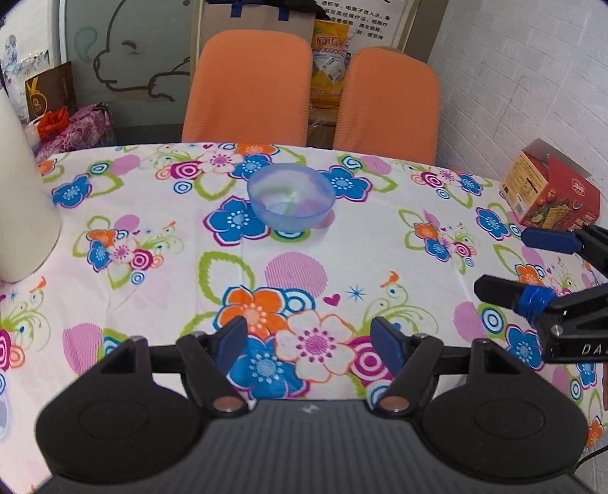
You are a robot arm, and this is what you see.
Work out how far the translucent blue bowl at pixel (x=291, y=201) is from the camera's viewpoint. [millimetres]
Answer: That's 362 mm.
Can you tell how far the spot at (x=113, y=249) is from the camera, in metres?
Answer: Looks like 0.261 m.
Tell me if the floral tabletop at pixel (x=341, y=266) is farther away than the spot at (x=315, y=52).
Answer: No
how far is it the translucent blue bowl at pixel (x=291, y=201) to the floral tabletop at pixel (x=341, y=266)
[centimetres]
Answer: I get 11.5 cm.
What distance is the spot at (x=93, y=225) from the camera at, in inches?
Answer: Somewhere near 10.8 in.
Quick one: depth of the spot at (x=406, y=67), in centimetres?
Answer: About 75.1 cm.
